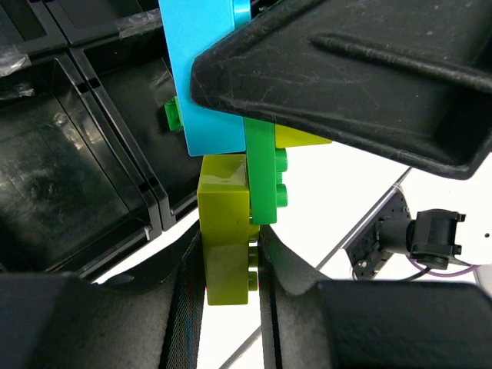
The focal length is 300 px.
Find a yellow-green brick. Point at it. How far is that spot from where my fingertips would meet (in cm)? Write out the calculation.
Where the fingertips would meet: pixel (233, 222), depth: about 14.9 cm
Yellow-green brick: pixel (223, 186), depth: about 11.1 cm
Forward = object depth - fingertip depth = 11.1 - 14.9 = -3.8 cm
Right of the fingertips: about -0.2 cm
Down from the fingertips: about -1.8 cm
Total distance = sqrt(forward^2 + right^2 + down^2) = sqrt((-3.8)^2 + (-0.2)^2 + (-1.8)^2) = 4.2 cm
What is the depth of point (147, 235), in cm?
28.5
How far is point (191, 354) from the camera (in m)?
0.093
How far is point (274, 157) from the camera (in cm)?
10.2
